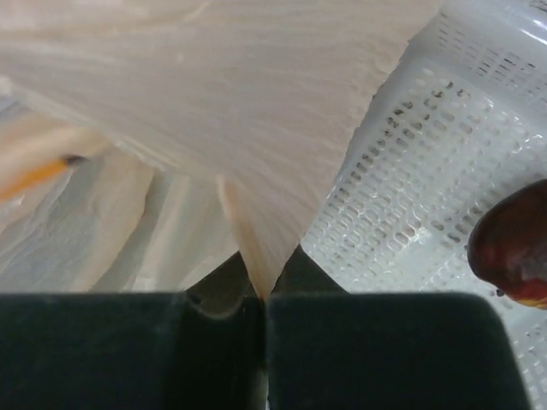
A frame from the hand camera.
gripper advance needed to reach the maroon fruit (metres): 0.037
